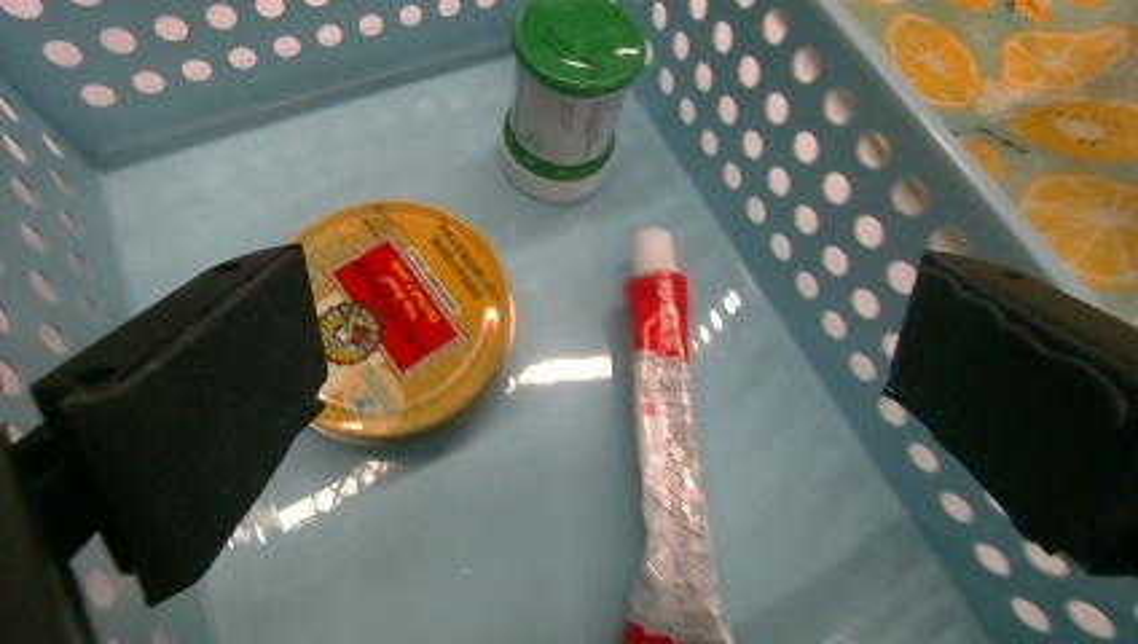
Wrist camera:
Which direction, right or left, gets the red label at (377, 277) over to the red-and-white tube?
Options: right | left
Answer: right
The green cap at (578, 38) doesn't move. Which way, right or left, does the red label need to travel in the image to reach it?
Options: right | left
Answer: right
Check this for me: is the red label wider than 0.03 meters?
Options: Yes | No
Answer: No
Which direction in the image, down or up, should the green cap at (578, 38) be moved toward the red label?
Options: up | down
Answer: down
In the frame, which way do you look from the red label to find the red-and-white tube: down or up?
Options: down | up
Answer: down
